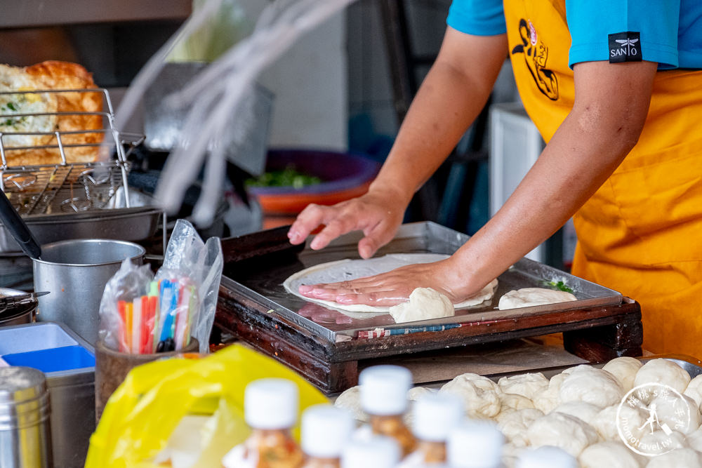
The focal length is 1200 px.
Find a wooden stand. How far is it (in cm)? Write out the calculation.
Location: (345, 357)
Edge pixels: (222, 329), (639, 332)
Size in pixels = √((639 − 222)² + (332 − 329)²) = 417 px
Actual size ≈ 43.0 cm
Depth = focal length × actual size / size in pixels = 1200 × 43.0 / 417 = 123.7 cm
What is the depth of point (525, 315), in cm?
123.3
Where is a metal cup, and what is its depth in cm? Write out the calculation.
Location: (78, 280)
Edge pixels: (48, 321), (109, 239)
Size in pixels = √((109 − 48)² + (321 − 239)²) = 102 px
Actual size ≈ 10.2 cm
Depth = focal length × actual size / size in pixels = 1200 × 10.2 / 102 = 120.0 cm
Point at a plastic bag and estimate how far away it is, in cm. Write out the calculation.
Location: (164, 298)
Edge pixels: (109, 347), (220, 245)
Size in pixels = √((220 − 109)² + (347 − 245)²) = 151 px
Actual size ≈ 12.7 cm
Depth = focal length × actual size / size in pixels = 1200 × 12.7 / 151 = 100.9 cm
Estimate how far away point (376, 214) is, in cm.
154.6
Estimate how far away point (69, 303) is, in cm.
119.7
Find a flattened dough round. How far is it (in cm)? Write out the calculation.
Location: (369, 270)
Edge pixels: (287, 278), (495, 278)
Size in pixels = 495 − 287 = 208 px
Actual size ≈ 25.9 cm
Depth = focal length × actual size / size in pixels = 1200 × 25.9 / 208 = 149.4 cm
